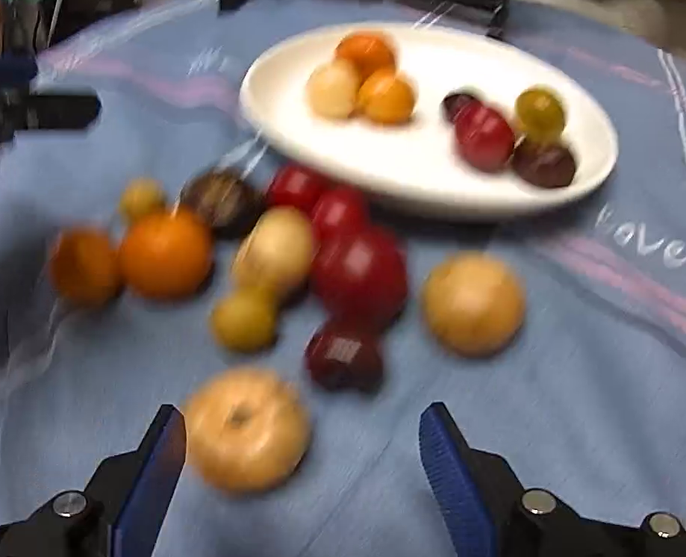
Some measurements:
Pixel column 222, row 431 lies at roughly 14.0 centimeters from the camera.
Measured from the camera, the red apple at column 360, row 272 is 18.1 centimeters away.
Comparing pixel column 294, row 29 and the tan apple at column 247, row 430, the smaller distance from the camera belongs to the tan apple at column 247, row 430.
Of pixel column 375, row 477 and pixel column 373, row 305, the one with the larger depth is pixel column 373, row 305.
Comparing pixel column 206, row 415 and pixel column 125, row 387, the smaller distance from the camera belongs to pixel column 206, row 415.
From the lens, pixel column 648, row 329 is about 19.6 centimeters away.
Measured point to point, the red apple at column 360, row 272 and the tan apple at column 247, row 430 are 7.6 centimeters apart.
